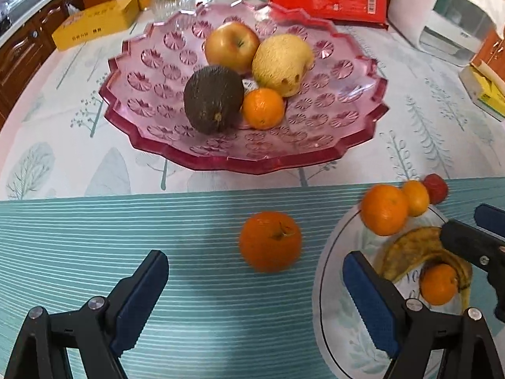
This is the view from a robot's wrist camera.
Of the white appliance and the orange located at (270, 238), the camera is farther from the white appliance.
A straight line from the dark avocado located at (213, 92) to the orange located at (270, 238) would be 5 inches long.
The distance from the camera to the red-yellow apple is 9 inches.
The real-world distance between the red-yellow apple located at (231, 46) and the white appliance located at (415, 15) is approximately 18 inches.
